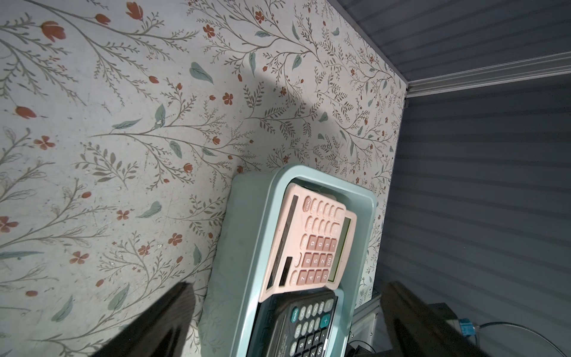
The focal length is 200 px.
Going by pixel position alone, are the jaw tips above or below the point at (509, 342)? above
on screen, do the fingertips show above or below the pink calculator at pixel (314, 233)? below
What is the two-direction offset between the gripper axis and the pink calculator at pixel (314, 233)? 3.8 cm right / 8.8 cm down
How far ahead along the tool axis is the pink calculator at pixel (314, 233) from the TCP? approximately 13.8 cm
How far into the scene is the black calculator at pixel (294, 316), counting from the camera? approximately 24.7 cm
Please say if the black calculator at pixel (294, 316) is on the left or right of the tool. right
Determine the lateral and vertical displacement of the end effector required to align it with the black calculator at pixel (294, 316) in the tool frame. 1.2 cm right / 16.6 cm down
